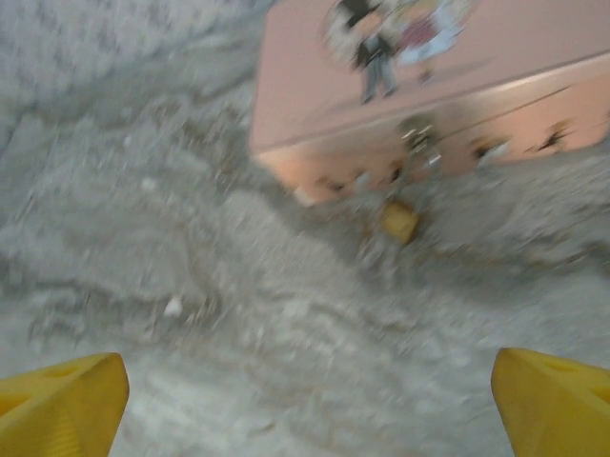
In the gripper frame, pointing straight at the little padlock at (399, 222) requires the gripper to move down.
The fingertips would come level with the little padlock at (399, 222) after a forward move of 17.8 cm.
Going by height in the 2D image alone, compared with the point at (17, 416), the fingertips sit higher.
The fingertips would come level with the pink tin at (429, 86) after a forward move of 17.6 cm.
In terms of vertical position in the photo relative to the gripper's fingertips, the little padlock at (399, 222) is further up.
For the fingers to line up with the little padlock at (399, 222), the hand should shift 6.8 cm to the right.
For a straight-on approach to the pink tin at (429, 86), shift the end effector 7.6 cm to the right and 5.4 cm up.
